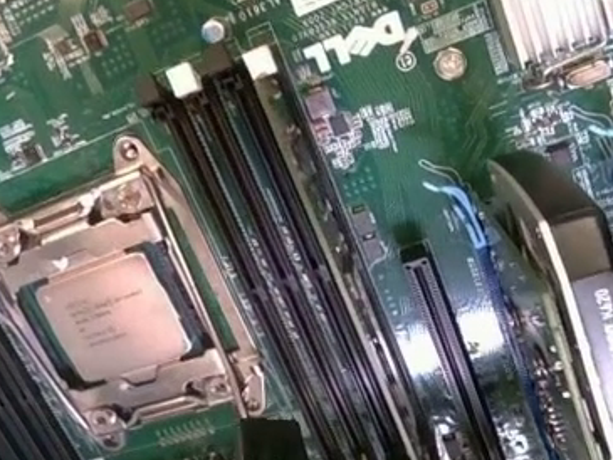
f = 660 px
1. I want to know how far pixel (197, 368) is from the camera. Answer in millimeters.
212
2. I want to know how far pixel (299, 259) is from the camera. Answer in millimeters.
201
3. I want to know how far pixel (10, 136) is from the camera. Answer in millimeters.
194
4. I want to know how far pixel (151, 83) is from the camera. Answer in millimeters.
168
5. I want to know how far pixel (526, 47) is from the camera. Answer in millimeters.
169
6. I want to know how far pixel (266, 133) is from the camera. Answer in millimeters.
185
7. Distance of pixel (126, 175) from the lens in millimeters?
193
